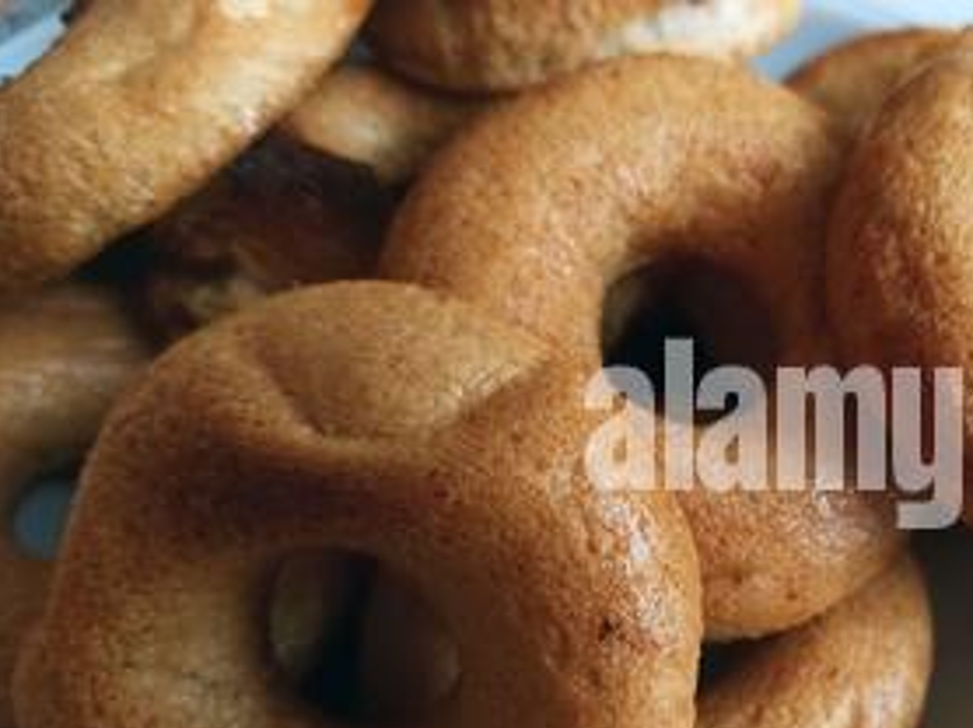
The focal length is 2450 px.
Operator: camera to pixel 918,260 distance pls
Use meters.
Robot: 0.297
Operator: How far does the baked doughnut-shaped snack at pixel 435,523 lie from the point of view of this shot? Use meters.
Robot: 0.271
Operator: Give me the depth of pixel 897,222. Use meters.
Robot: 0.299
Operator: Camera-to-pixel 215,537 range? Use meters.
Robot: 0.280
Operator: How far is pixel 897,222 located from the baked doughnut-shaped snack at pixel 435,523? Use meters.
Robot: 0.069
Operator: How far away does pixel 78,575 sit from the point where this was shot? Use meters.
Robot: 0.282
